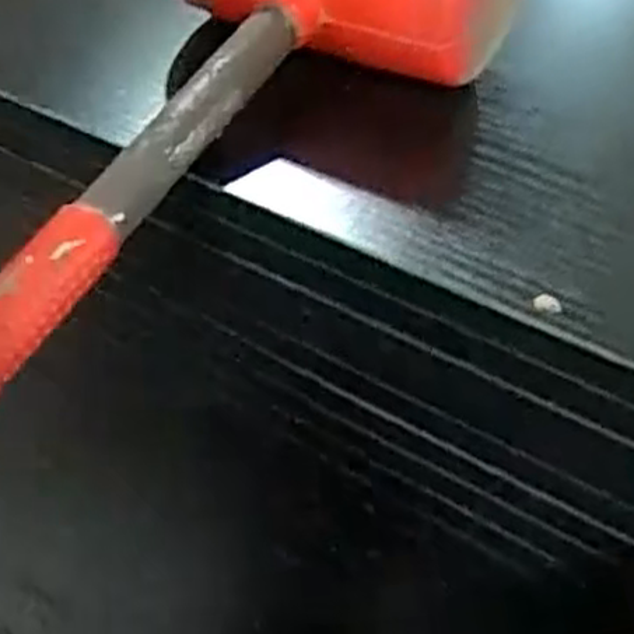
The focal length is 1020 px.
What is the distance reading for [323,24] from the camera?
0.36 m

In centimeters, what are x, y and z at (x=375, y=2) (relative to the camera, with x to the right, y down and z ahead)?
(2.1, -11.4, 36.9)

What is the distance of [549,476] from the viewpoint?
1.099ft

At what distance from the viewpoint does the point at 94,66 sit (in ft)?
1.53

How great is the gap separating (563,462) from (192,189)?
14.7 cm

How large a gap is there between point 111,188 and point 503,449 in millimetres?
149

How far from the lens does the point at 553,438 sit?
1.073 feet

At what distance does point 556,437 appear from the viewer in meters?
0.33

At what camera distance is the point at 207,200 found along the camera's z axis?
34.2cm

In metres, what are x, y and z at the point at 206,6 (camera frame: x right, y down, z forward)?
(-0.045, -0.127, 0.410)

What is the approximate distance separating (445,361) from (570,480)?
54 mm

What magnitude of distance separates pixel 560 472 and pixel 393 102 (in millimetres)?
151

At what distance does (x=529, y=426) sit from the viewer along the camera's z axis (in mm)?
327

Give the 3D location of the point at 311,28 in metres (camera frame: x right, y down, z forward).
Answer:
(-0.002, -0.104, 0.367)

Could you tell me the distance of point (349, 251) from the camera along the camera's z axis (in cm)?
32.2

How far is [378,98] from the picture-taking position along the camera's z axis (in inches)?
15.50

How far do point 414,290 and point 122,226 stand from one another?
9.4 cm
